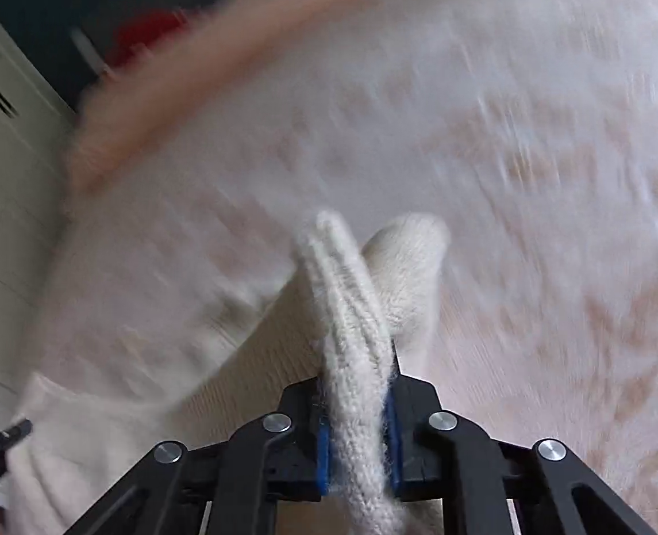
Of the surface at (523,174) and the surface at (491,84), nearest the camera position is the surface at (523,174).
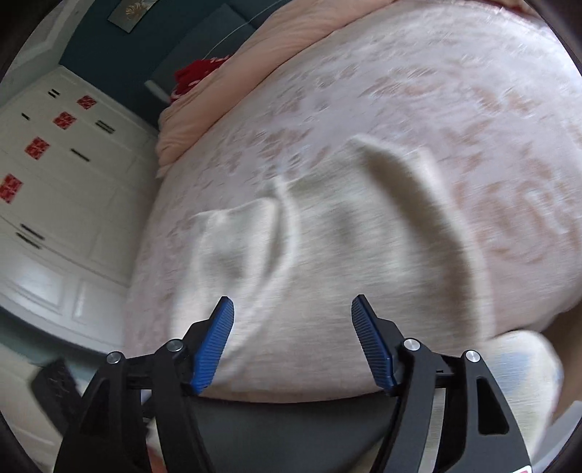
Of the surface at (325,190) and the surface at (274,170), nearest the camera position is the surface at (325,190).
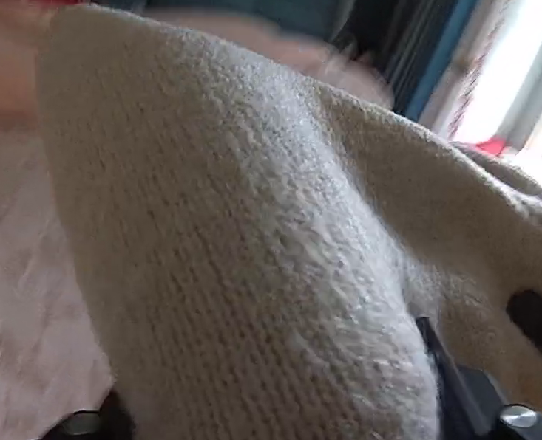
Of the surface at (282,417) and the surface at (511,17), nearest the camera position is the surface at (282,417).
